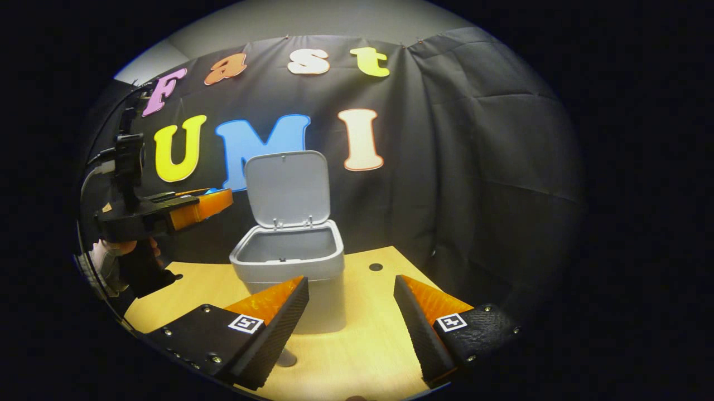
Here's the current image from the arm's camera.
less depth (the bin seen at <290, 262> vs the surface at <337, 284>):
The bin seen at <290, 262>
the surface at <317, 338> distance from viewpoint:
12.7 in
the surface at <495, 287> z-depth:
22.6 in
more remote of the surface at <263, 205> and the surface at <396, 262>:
The surface at <396, 262>
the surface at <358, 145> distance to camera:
28.2 in
